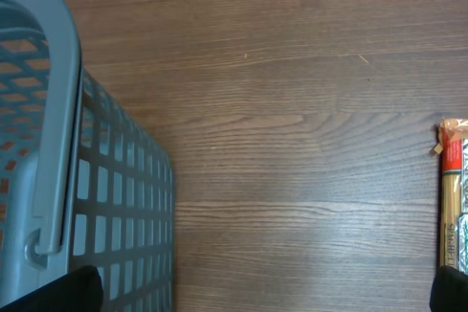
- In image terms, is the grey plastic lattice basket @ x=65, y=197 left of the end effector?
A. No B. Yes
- B.
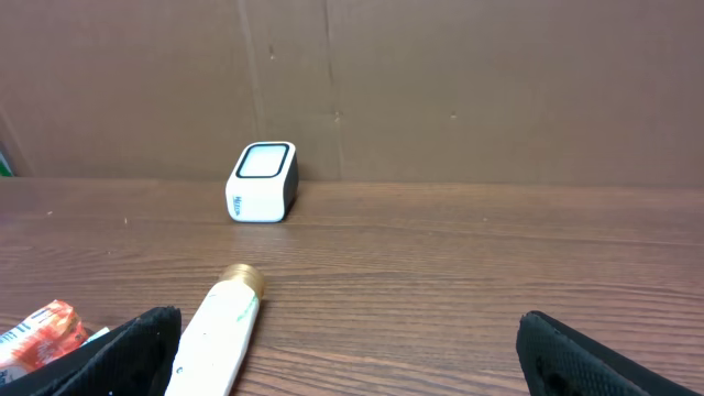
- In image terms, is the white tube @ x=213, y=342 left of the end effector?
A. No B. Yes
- B.
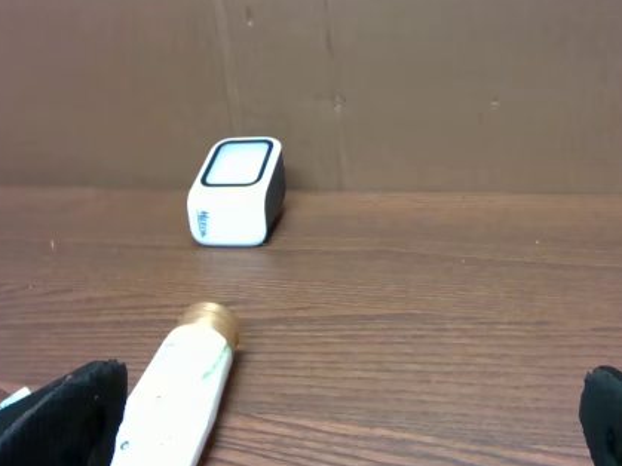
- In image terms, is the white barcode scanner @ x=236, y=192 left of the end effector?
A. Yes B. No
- A.
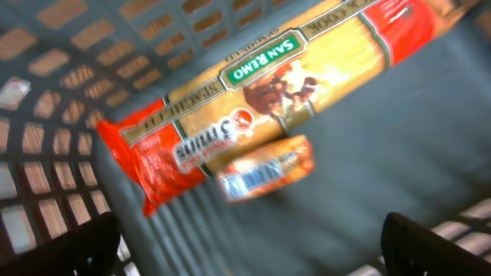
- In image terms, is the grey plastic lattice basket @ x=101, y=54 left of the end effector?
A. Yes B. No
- A.
